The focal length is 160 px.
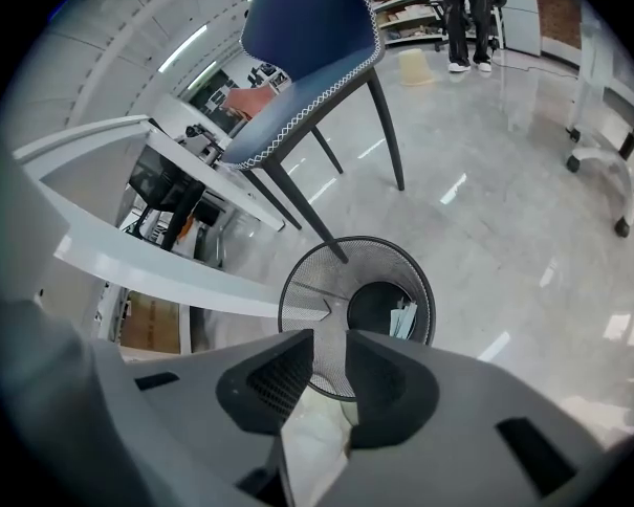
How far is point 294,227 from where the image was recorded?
0.775 metres

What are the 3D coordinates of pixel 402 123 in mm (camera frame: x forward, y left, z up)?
(624, -441, 694)

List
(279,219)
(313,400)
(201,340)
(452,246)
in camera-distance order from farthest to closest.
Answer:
(201,340) > (279,219) > (313,400) > (452,246)

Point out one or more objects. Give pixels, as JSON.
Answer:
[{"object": "trash", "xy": [402, 317]}]

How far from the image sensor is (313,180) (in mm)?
815

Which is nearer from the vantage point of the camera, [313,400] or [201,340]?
[313,400]

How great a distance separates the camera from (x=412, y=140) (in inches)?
21.77

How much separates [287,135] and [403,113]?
94.0cm

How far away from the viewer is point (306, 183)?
0.845 meters

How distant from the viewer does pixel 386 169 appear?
0.577m

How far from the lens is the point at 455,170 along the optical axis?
1.338ft

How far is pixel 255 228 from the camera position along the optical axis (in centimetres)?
100.7

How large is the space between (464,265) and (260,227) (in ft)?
3.310

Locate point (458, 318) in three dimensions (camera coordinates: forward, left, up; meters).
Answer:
(0.293, -0.350, -0.166)

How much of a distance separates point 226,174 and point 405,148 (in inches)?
101.59

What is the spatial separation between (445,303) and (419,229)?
0.748 ft

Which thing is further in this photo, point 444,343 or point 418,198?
point 418,198

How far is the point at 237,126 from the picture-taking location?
17.340 ft
